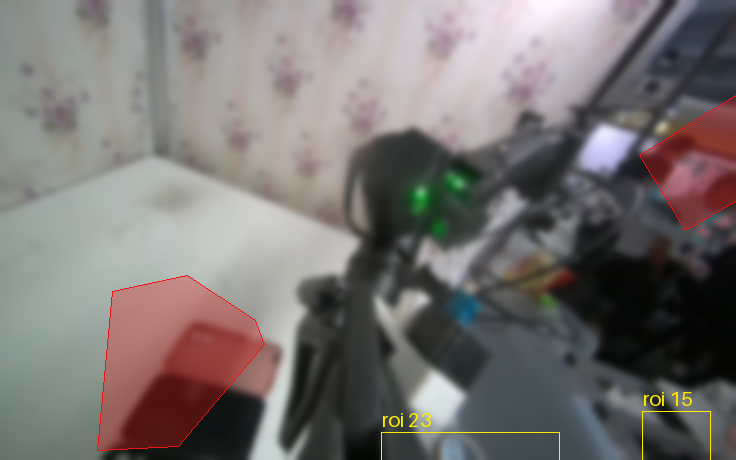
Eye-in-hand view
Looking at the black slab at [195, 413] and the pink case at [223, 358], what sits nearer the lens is the black slab.
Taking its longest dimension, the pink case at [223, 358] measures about 6.0 in.
